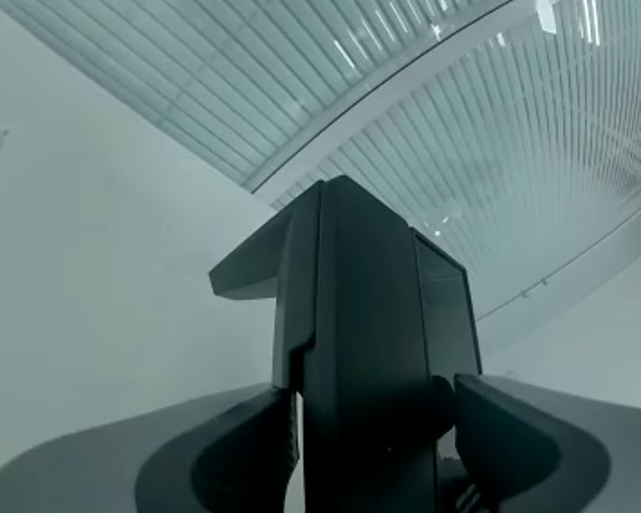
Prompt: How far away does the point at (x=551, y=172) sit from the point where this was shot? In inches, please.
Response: I'd say 19.2 in.

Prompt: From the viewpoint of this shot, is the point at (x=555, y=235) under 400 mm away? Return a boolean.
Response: False

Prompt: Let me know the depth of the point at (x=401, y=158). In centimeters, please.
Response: Close to 41.8 cm.

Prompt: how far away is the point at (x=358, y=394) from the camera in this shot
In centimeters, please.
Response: Approximately 8.9 cm.

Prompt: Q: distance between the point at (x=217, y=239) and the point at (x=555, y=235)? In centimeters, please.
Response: It comes to 95.8 cm.

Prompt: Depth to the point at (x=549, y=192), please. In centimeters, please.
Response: I'd estimate 53.5 cm.

